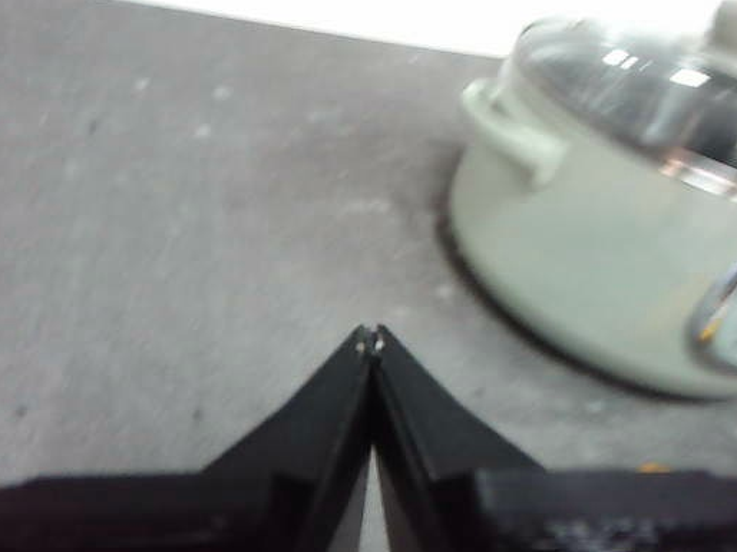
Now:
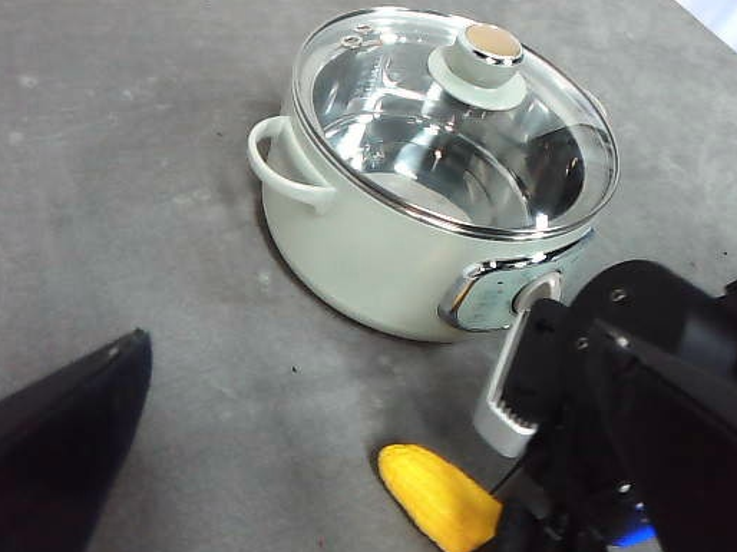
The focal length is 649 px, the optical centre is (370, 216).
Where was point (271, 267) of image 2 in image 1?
[452, 284]
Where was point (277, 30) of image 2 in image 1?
[461, 94]
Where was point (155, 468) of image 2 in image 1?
hidden
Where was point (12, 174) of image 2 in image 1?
[195, 156]
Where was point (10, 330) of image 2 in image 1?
[167, 282]
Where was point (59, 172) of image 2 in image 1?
[240, 162]
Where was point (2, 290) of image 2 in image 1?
[166, 245]
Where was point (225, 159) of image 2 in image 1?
[406, 181]
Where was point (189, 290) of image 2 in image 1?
[361, 285]
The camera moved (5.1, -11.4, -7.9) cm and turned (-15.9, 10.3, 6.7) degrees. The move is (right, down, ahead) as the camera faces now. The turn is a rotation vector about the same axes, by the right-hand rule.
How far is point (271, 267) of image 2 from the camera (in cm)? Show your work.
Same point in image 1: (452, 284)
Lens distortion: small
With the camera's turn undone = (452, 284) rotated by (15.9, -10.3, -6.7) degrees = (331, 99)
Shift in y = 99 - 267 = -168 px
Pixels from centre = 99 - 216 = -117 px
Depth = (focal length * move down - pixels from centre * move ahead) / shift = (649 * (-11.4) - (-117) * (-7.9)) / (-168) = (-7398.6 - 924.3) / (-168) = -8322.9 / (-168) = 49.5 cm
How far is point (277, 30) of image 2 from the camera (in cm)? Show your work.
Same point in image 1: (461, 94)
Lens distortion: small
With the camera's turn undone = (461, 94) rotated by (15.9, -10.3, -6.7) degrees = (319, -111)
Shift in y = -111 - 30 = -141 px
Pixels from centre = -111 - 216 = -327 px
Depth = (focal length * move down - pixels from centre * move ahead) / shift = (649 * (-11.4) - (-327) * (-7.9)) / (-141) = (-7398.6 - 2583.3) / (-141) = -9981.9 / (-141) = 70.8 cm
